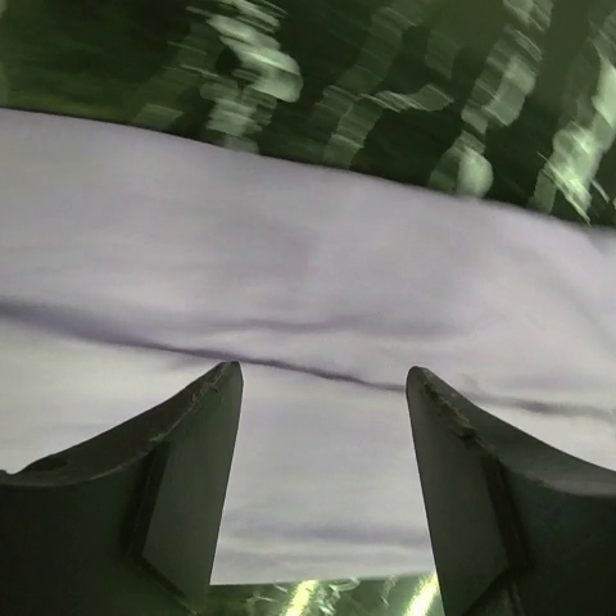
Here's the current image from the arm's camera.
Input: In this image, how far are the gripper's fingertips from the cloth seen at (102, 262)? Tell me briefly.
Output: I'd put it at 108 millimeters.
